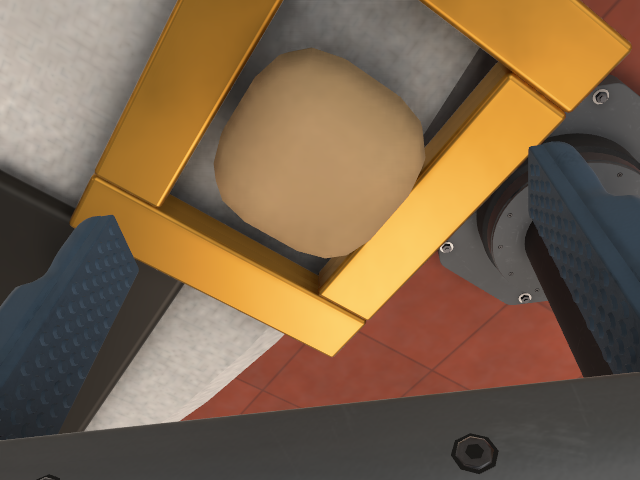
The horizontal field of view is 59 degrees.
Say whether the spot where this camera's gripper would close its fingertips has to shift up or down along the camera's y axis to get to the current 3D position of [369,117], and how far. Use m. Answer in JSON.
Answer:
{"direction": "up", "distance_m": 0.027}

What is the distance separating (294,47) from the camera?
0.186 m

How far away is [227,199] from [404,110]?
0.060 m

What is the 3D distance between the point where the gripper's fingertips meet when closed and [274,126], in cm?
2.7

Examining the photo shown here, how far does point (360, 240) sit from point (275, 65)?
5.9 centimetres

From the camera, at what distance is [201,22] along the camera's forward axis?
16.8 centimetres

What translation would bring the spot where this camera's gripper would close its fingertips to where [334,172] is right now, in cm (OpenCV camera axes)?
(0.5, -1.2, 0.6)

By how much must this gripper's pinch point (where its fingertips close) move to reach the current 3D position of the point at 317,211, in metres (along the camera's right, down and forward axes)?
(0.000, -0.001, 0.014)

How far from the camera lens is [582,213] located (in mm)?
113

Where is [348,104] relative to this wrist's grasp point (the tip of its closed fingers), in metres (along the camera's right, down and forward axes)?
(0.009, -0.030, 0.002)

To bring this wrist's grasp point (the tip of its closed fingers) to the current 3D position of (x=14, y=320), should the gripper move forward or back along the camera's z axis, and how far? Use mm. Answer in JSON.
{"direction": "back", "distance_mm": 34}

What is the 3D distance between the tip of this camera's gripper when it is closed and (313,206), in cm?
1.3

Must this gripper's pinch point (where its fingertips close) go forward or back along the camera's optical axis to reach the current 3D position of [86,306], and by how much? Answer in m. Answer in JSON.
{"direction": "back", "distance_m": 0.019}

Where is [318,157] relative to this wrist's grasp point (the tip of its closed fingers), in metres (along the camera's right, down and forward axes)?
(0.000, -0.016, 0.004)

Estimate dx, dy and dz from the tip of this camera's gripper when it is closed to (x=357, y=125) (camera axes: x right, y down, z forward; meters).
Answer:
(0.011, -0.024, 0.003)

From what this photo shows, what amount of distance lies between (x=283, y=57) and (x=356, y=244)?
61 mm

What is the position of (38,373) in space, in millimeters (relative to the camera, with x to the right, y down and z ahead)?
(-58, 27, 116)

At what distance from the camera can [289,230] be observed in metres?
0.174

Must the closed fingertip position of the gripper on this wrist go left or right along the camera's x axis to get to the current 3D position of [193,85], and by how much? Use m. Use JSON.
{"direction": "left", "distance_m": 0.039}

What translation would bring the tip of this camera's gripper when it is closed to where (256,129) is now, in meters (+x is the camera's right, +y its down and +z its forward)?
(-0.017, -0.024, 0.006)
